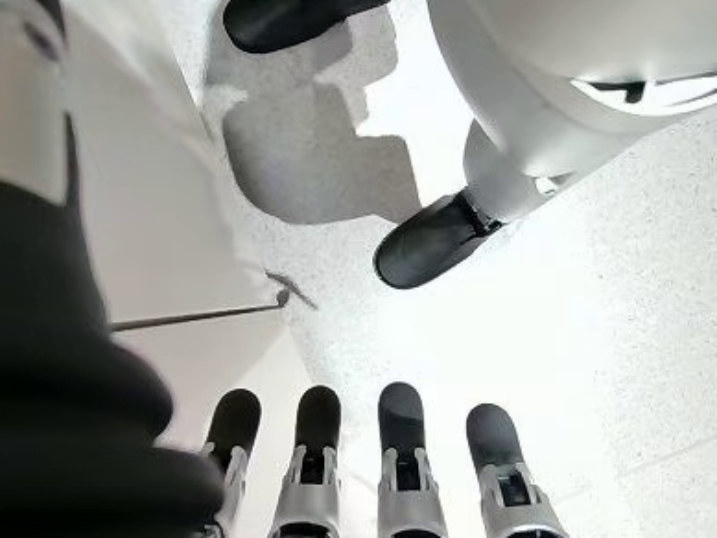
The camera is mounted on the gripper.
Measured from the camera, point [220, 109] is 56.1 centimeters away.
The camera's distance to point [297, 131] comes out to 56.6 centimeters.
Point [688, 507] and point [496, 304] are 28.3 centimeters apart.
As the crow flies, point [188, 11] to point [430, 317] is 39.2 centimeters.
The 3D distance between point [297, 131] and point [614, 323] comes to 37.6 centimeters.
